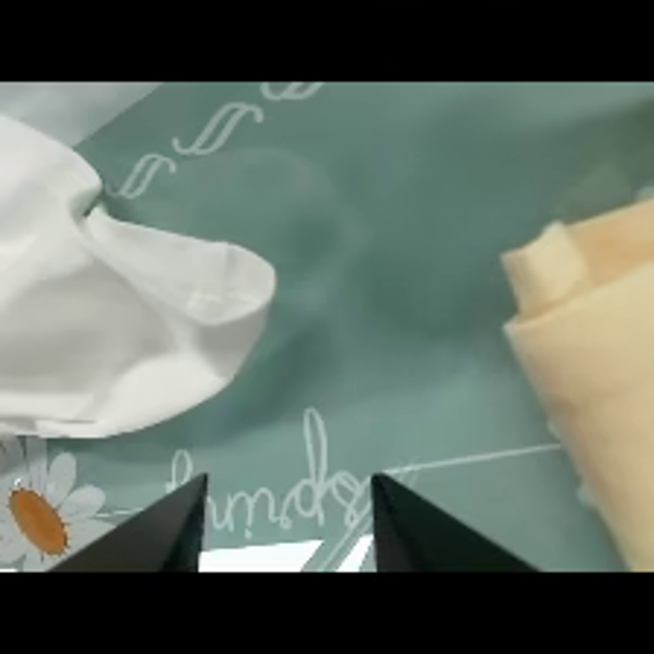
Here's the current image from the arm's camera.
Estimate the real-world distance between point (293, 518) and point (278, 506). Approximately 0.007 metres.
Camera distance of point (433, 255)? 0.189 metres or so.
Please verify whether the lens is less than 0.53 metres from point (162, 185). yes
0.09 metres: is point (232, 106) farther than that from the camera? yes
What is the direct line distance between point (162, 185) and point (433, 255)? roughly 0.096 metres
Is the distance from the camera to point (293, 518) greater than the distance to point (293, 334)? yes
